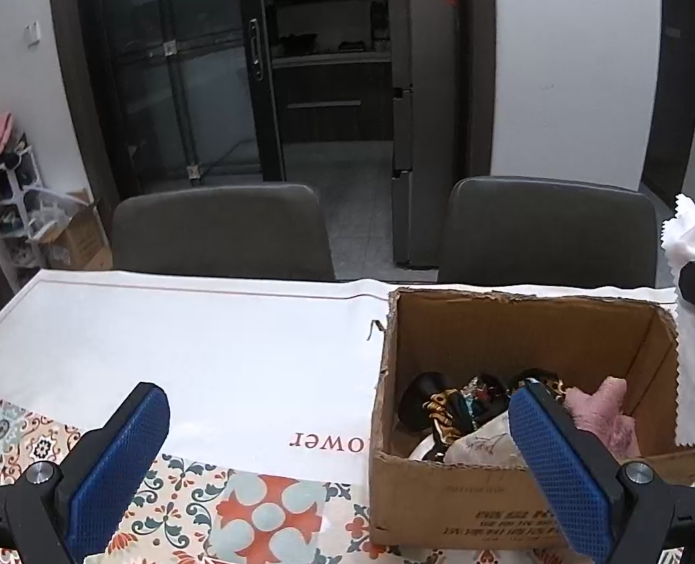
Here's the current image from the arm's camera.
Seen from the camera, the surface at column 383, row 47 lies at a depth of 287 cm.
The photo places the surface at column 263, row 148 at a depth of 141 cm.
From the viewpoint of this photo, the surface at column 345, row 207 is 240 cm away.
